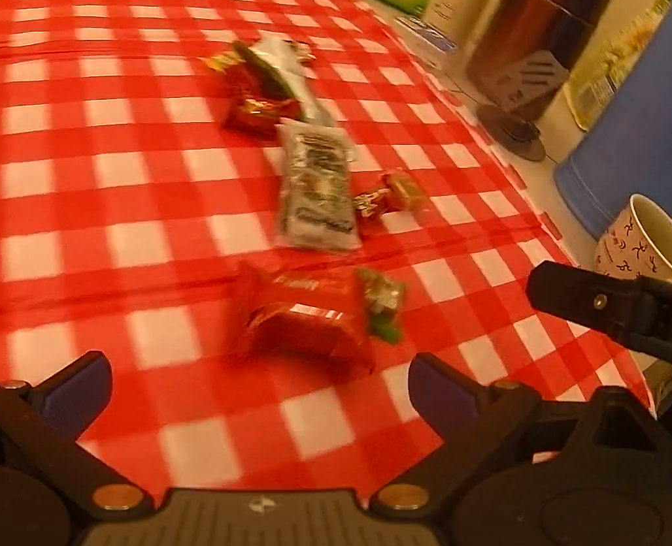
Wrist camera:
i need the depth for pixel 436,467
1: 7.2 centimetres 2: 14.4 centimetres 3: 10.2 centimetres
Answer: 1
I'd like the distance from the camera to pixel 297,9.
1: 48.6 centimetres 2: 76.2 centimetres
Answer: 1
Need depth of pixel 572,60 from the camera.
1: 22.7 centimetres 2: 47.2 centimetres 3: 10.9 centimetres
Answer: 2
